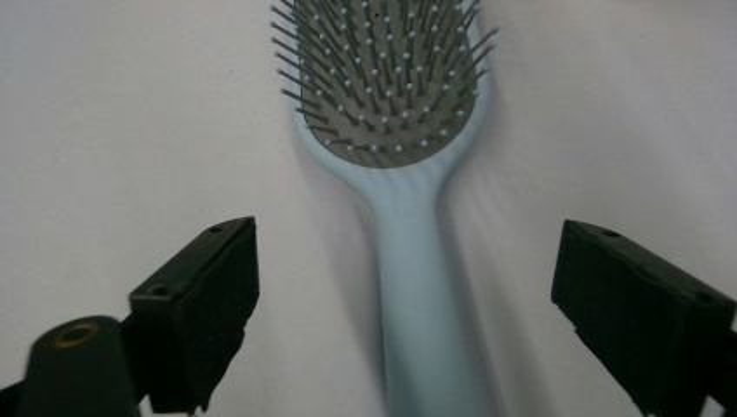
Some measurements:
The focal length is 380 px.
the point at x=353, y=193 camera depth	15 centimeters
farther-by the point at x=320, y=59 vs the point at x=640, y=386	6 centimeters
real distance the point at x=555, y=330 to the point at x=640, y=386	6 centimeters
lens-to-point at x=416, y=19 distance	13 centimeters
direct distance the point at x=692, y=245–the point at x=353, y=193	12 centimeters
